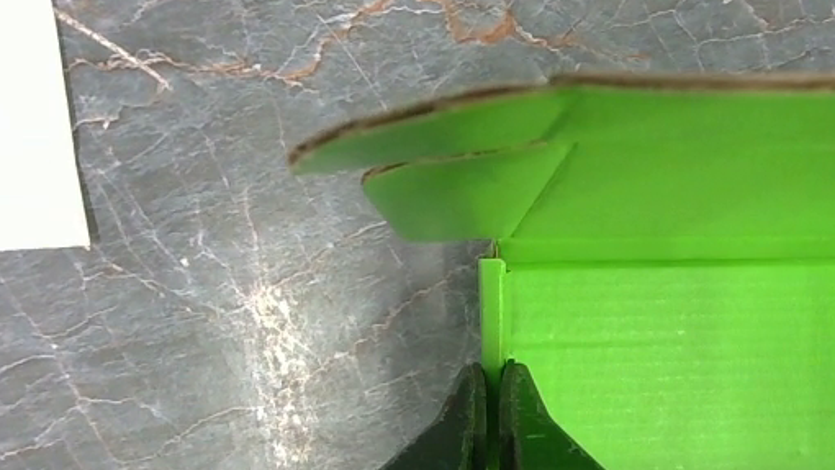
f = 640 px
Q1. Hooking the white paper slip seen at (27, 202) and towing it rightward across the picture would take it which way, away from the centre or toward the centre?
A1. toward the centre

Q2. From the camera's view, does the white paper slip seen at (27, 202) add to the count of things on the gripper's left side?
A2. yes

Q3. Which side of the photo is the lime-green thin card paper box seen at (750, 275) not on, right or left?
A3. left

